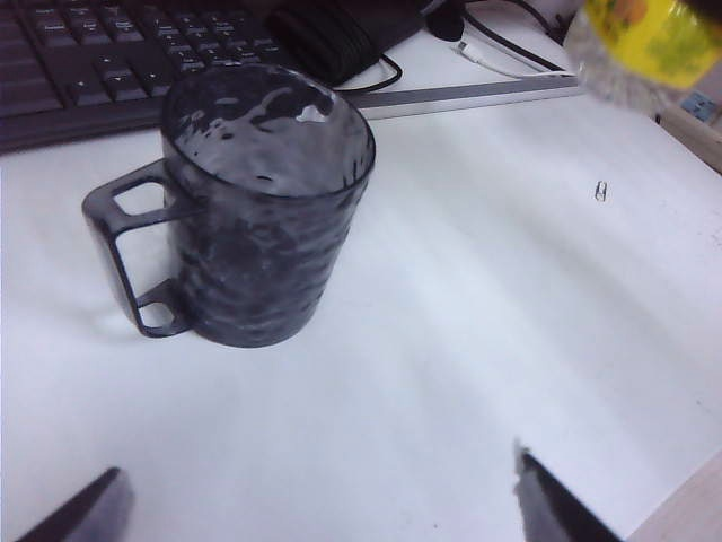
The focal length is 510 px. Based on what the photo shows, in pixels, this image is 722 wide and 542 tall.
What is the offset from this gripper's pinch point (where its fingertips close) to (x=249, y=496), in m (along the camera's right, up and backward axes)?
(-0.036, -0.046, -0.099)

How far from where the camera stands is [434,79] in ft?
1.395

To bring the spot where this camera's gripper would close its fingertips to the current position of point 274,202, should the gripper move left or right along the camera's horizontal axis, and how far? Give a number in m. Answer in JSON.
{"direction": "left", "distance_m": 0.021}

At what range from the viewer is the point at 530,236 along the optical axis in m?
0.339

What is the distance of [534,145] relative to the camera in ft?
1.351

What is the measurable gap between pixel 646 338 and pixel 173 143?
0.927ft

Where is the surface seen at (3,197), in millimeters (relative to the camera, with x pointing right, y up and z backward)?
(-176, 36, -246)

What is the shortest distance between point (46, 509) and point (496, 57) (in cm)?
48.0

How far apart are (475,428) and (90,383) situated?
0.543 feet

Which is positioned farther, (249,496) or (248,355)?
(248,355)

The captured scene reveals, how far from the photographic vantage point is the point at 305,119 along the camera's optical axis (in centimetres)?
20.6

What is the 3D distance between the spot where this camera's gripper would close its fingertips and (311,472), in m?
0.119

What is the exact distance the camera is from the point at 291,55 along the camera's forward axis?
1.184 ft

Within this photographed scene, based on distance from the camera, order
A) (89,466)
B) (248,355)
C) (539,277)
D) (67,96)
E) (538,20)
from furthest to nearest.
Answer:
(538,20) > (539,277) > (67,96) > (248,355) > (89,466)

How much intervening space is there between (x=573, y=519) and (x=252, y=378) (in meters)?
0.168

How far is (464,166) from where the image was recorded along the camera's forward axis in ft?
1.209

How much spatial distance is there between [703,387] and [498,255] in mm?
138

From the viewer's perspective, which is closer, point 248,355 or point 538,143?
point 248,355

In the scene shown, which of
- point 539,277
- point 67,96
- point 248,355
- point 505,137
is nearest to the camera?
point 248,355

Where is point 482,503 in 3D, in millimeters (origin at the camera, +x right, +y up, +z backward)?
(47, -97, -217)

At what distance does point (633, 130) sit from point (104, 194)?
46.5cm

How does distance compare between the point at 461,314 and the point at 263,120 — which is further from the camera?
the point at 461,314

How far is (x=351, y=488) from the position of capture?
206 millimetres

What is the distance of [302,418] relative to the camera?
0.218 m

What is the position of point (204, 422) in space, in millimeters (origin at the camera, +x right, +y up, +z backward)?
(-67, -60, -206)

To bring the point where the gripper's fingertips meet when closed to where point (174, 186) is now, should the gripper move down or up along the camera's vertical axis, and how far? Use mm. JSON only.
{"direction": "up", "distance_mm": 66}

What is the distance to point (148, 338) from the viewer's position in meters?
0.222
